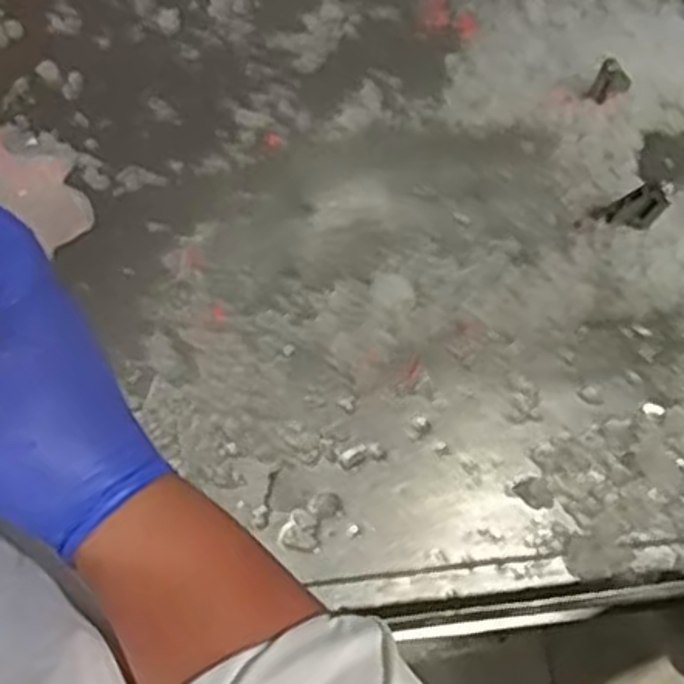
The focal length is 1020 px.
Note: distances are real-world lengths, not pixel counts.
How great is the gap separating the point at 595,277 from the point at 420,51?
0.807 ft

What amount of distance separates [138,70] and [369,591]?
467mm

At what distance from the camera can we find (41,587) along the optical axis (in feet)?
1.27

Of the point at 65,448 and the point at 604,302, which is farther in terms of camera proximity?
the point at 604,302

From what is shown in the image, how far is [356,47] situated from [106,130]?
22.6 cm

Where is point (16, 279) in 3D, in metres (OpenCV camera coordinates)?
(-0.131, -0.025, 0.403)

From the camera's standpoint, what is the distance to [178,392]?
757mm

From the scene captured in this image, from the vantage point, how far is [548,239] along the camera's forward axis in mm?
842

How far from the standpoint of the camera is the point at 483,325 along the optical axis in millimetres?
805

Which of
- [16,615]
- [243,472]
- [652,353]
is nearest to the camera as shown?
[16,615]

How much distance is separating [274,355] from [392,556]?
17.3 centimetres

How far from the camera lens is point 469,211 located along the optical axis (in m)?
0.84

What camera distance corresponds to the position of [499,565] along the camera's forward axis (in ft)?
2.42

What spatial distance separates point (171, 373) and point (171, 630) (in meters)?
0.42

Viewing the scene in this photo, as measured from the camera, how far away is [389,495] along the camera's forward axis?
0.75m

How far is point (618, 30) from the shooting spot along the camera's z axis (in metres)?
0.91

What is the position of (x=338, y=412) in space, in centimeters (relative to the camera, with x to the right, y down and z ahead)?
(-0.3, 5.3, 76.8)

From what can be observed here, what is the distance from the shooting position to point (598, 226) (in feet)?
2.77

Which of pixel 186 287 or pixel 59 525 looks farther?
pixel 186 287

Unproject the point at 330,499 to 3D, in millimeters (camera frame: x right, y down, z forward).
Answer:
(-9, 116, 747)

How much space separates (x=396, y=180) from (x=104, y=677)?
1.840 feet

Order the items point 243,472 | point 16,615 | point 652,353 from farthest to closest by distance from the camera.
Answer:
point 652,353, point 243,472, point 16,615

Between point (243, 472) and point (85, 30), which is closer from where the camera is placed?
point (243, 472)
